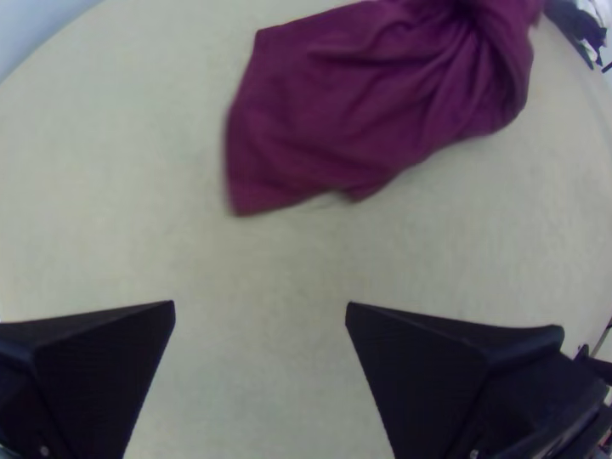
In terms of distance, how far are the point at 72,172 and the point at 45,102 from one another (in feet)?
0.401

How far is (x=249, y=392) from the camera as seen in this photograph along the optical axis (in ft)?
0.652

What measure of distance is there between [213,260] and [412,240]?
0.155m

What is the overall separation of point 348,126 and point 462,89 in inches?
5.26

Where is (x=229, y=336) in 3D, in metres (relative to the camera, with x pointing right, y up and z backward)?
(-0.055, -0.080, -0.203)

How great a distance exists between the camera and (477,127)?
23.1cm

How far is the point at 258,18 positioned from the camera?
0.795 feet

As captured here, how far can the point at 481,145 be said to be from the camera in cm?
24.4

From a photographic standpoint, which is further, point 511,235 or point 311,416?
point 511,235

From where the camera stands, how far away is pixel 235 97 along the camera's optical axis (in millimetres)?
226

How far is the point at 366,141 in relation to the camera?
21.5cm

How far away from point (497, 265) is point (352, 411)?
181 mm

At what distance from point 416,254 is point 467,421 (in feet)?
0.609

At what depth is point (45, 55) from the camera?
0.219 m

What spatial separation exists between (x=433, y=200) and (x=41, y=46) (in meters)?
0.527

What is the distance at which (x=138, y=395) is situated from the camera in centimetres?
6.8

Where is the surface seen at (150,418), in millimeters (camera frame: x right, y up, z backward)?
(-126, -164, -186)

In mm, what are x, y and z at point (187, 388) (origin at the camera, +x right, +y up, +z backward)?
(-90, -127, -194)

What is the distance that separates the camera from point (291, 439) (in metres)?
0.196

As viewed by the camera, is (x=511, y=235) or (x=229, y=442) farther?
(x=511, y=235)
